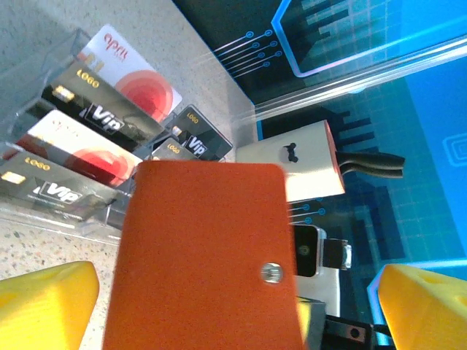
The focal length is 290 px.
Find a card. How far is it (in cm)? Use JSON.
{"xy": [107, 54], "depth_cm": 19.7}
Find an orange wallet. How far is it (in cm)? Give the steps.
Location: (206, 222)
Edges: (118, 255), (293, 255)
Size in pixels = 293 − 118 = 175 px
Actual size ≈ 7.2 cm
Distance = focal length × actual size ÷ size in pixels = 290 × 7.2 ÷ 175 = 11.9 cm
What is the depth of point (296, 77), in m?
0.801
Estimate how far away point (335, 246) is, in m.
0.230
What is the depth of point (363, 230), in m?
0.705
